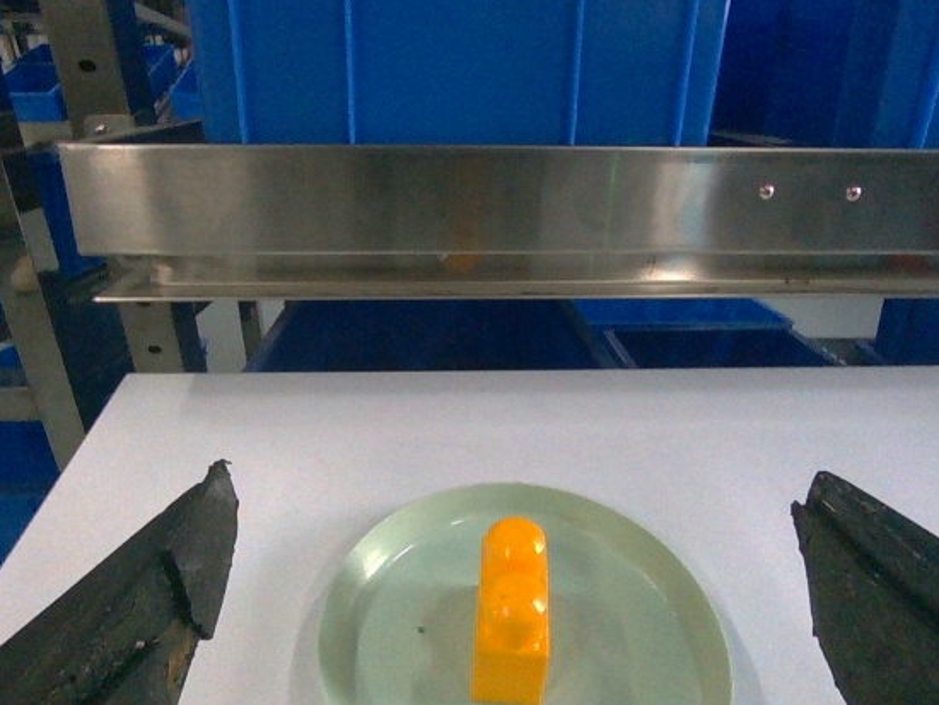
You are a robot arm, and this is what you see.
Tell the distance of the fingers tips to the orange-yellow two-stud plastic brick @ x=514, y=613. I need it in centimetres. About 19.6 centimetres straight-line.
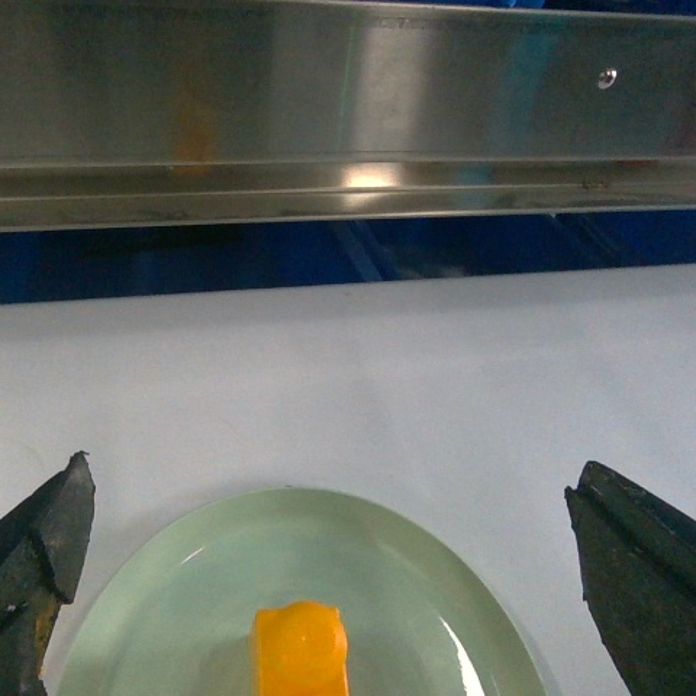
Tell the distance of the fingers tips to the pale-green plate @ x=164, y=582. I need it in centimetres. About 17.0 centimetres straight-line.
